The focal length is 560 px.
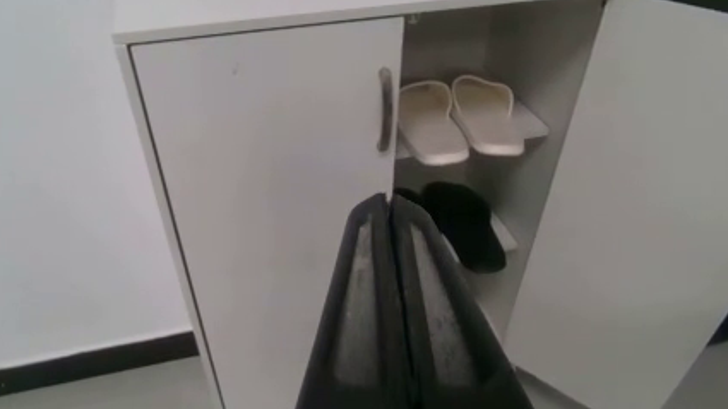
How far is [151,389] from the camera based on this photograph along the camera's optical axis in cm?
107.0

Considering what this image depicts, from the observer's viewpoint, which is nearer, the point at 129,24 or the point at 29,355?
the point at 129,24

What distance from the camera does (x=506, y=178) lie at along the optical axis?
2.964ft

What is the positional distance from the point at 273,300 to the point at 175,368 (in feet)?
1.72

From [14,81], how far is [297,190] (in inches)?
16.89

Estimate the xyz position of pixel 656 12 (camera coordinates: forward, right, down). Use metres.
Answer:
(0.593, 0.297, -0.195)

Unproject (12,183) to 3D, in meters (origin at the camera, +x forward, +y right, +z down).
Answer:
(0.807, -0.519, -0.030)

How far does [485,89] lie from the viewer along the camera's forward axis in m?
0.77

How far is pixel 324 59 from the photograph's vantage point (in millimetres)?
531

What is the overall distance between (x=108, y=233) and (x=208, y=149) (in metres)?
0.46

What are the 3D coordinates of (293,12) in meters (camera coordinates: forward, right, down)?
(0.495, -0.062, -0.166)

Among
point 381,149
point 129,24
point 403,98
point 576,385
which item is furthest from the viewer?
point 576,385

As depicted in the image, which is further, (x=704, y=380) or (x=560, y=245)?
(x=704, y=380)

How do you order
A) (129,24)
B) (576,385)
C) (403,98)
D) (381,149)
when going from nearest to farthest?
(129,24)
(381,149)
(403,98)
(576,385)

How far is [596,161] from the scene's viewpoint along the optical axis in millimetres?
717

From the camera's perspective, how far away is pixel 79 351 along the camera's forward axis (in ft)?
3.42

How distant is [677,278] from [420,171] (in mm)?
433

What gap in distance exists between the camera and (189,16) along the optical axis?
19.07 inches

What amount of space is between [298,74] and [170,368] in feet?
2.64

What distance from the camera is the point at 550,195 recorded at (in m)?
0.78

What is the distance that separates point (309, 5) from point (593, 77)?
34.5 cm

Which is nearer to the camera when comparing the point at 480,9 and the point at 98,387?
the point at 480,9

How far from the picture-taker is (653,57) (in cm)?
61.8
